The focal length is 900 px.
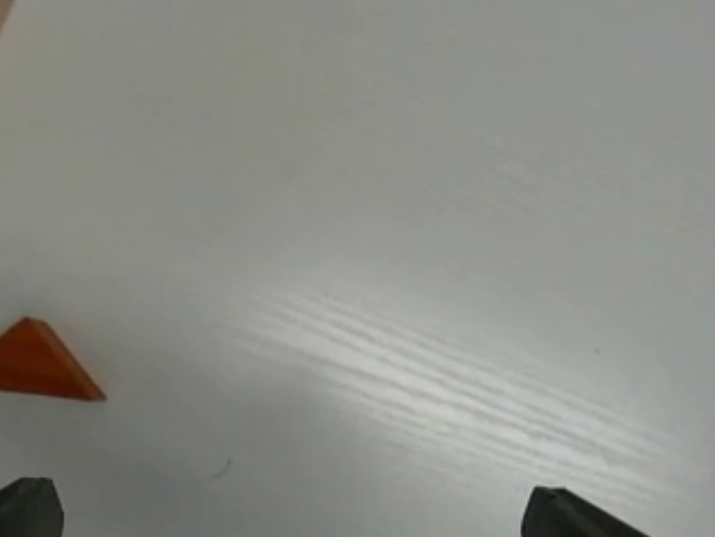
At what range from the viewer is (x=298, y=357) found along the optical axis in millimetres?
369

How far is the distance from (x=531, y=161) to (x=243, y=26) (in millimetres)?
132

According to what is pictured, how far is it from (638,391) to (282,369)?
5.83 inches

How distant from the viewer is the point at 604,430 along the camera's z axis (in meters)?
0.374

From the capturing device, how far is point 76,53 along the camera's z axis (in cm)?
37.9

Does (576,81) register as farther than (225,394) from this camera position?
Yes

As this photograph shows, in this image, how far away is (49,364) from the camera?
1.099 feet

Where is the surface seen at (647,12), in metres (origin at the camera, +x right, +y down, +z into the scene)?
(0.120, -0.105, 0.396)

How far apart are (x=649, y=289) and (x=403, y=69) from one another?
0.449 ft

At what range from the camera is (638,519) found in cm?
37.1

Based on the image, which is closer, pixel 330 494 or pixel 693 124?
pixel 330 494

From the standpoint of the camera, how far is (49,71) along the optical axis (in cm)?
37.7

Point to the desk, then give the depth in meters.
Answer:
[512,161], 0.385 meters

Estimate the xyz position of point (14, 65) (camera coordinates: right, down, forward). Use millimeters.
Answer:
(-143, -84, 376)

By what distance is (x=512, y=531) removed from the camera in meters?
0.366

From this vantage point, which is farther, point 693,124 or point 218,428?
point 693,124

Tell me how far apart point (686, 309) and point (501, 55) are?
13.0 centimetres

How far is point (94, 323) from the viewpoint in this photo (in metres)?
0.366
